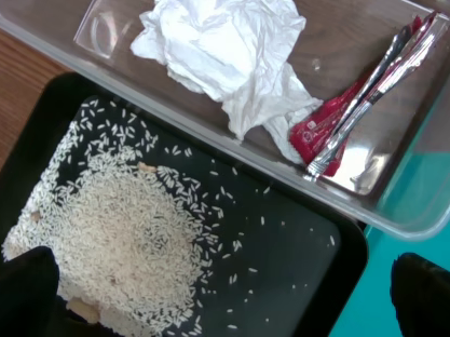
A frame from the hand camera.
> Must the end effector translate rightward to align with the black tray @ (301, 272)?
yes
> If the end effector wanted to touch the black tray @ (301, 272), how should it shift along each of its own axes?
2.4 inches right, 5.6 inches down and 5.3 inches forward
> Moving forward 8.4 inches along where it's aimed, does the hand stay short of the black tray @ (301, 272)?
no
